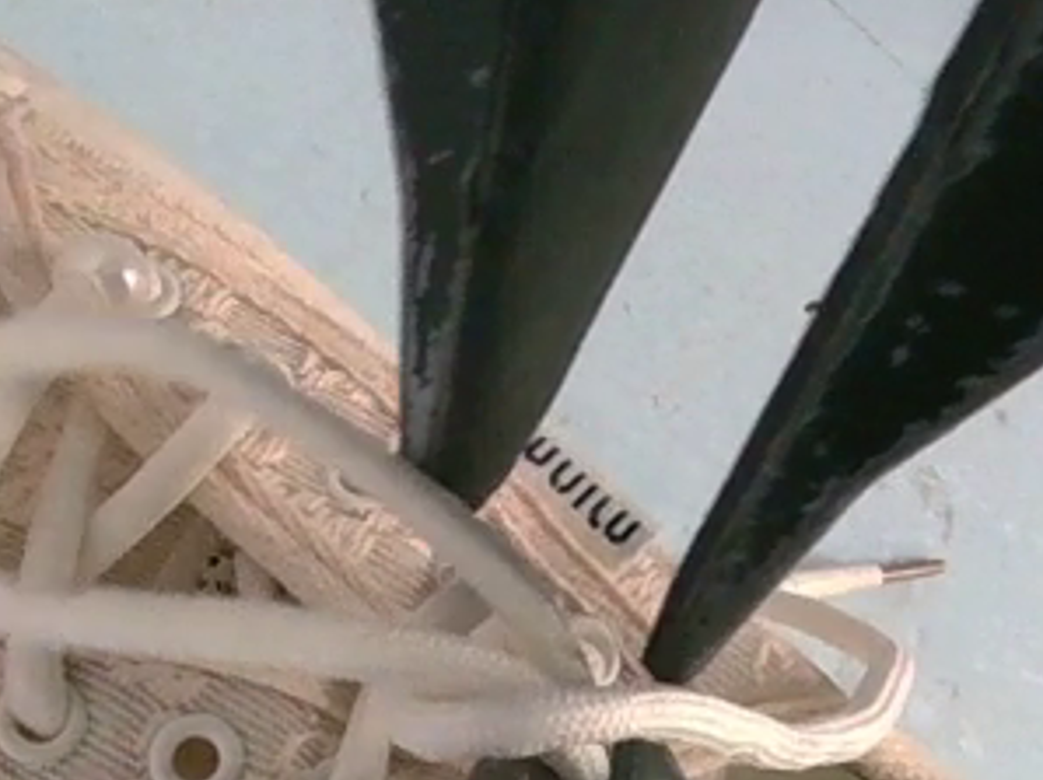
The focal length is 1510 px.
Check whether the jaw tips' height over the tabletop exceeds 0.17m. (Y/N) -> N.
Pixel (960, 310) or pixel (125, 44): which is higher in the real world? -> Pixel (960, 310).
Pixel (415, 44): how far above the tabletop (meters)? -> 0.123m.
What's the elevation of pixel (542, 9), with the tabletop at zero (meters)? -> 0.133m.
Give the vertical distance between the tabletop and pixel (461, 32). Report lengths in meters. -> 0.127m.
